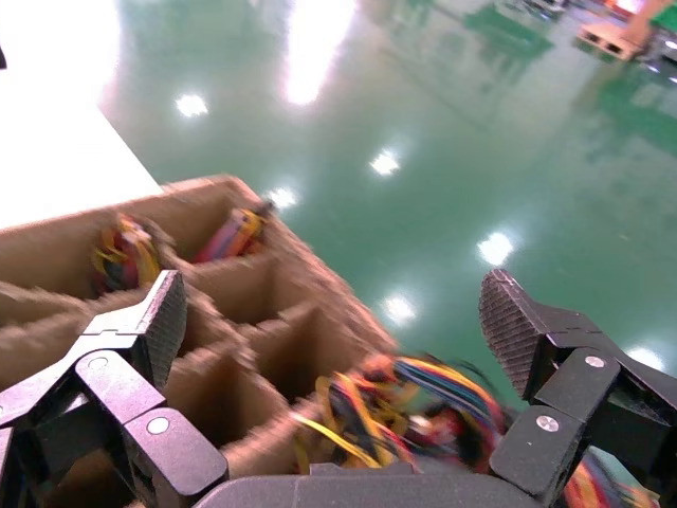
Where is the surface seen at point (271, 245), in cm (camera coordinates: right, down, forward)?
(-6.9, -0.9, 46.7)

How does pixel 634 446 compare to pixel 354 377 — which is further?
pixel 354 377

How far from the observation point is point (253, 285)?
46.6 cm

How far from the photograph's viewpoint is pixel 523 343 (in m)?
0.123

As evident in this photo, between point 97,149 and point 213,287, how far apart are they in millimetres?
560

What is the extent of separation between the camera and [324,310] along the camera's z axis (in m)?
0.436

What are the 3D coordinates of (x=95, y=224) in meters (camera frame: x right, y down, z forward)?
(-0.223, -0.027, 0.405)

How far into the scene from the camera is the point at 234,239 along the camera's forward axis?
17.33 inches

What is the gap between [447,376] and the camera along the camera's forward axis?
1.140 ft

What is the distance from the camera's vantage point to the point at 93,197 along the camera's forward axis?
2.451ft

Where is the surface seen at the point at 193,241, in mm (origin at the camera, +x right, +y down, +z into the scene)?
(-160, -14, 496)

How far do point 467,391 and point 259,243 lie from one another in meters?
0.239

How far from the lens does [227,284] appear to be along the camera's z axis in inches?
17.49

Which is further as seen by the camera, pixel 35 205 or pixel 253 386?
pixel 35 205

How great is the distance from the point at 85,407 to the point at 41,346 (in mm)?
306

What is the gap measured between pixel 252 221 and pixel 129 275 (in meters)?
0.125

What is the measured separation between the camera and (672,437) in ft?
0.309

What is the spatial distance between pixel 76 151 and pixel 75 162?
0.104 feet

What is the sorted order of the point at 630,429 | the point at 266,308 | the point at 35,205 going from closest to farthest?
1. the point at 630,429
2. the point at 266,308
3. the point at 35,205

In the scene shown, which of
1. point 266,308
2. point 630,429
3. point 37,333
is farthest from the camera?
point 266,308

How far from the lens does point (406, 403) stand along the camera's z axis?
0.365 m

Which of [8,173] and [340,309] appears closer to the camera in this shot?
[340,309]

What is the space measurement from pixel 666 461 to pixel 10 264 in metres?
0.441
